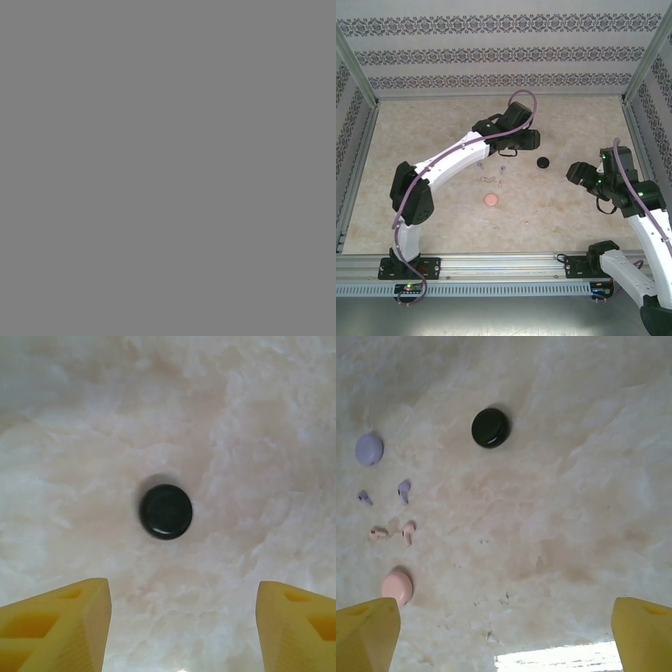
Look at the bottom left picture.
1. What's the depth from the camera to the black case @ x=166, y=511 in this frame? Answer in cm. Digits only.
27.9
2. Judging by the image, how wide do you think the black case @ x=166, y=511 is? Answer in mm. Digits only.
47
